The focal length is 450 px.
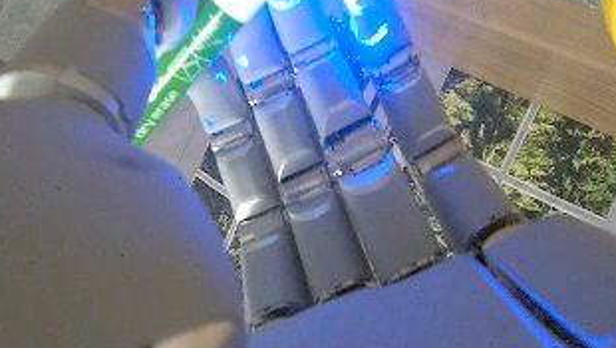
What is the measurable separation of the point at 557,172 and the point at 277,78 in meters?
0.48

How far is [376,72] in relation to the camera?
0.429 feet

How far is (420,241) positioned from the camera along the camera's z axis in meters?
0.10

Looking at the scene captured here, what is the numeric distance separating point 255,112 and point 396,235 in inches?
2.31

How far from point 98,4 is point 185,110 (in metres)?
0.74

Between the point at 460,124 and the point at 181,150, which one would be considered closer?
the point at 460,124

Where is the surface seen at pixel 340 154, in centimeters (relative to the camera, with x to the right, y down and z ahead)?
(1.0, -0.5, 12.4)

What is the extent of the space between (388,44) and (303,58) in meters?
0.03

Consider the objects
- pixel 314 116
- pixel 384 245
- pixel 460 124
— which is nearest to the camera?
pixel 384 245

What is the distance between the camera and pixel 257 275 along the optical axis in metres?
0.13

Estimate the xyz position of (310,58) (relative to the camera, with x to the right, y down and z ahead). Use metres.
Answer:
(0.001, -0.031, 0.130)

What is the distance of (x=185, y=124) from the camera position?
80.8cm

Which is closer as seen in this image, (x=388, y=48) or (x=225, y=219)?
(x=388, y=48)

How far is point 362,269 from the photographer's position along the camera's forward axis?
11.3cm

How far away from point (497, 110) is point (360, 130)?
1.582ft

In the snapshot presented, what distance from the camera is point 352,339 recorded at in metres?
0.07

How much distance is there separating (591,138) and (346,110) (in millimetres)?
483

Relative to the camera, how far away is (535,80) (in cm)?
45.8

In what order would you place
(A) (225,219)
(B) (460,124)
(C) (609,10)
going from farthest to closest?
(A) (225,219)
(B) (460,124)
(C) (609,10)

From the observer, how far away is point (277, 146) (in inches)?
5.32

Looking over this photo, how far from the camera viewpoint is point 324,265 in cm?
11.7

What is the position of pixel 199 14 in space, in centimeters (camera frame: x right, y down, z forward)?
(-3.0, -4.1, 12.7)
